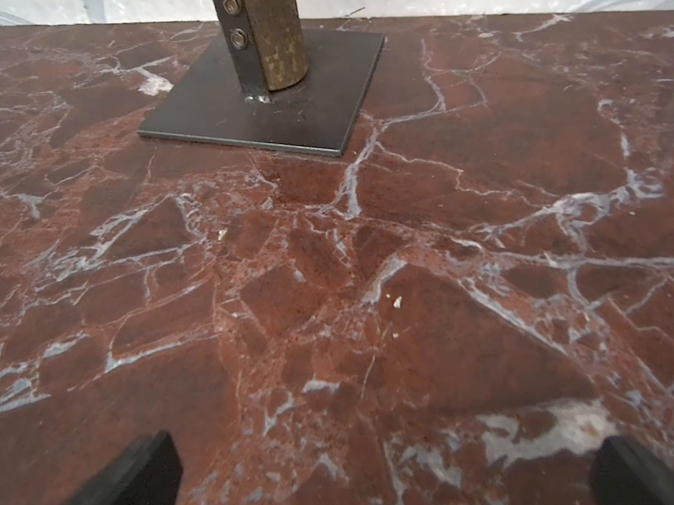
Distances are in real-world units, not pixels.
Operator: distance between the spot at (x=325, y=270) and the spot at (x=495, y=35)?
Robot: 9.8 inches
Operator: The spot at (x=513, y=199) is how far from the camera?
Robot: 9.4 inches
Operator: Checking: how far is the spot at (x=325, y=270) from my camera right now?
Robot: 8.9 inches
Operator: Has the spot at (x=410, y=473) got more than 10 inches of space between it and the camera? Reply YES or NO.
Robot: NO
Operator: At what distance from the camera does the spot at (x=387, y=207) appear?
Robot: 9.7 inches
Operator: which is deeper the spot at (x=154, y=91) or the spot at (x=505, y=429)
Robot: the spot at (x=154, y=91)
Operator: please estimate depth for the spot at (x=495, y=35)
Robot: 13.5 inches
